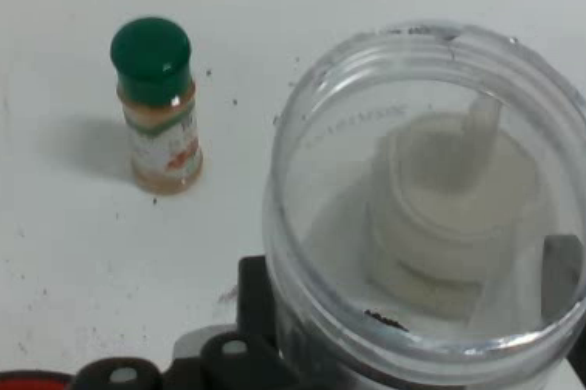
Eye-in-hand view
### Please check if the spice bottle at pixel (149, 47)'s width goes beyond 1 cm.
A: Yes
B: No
A

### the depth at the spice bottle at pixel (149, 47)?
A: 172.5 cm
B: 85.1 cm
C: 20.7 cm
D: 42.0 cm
D

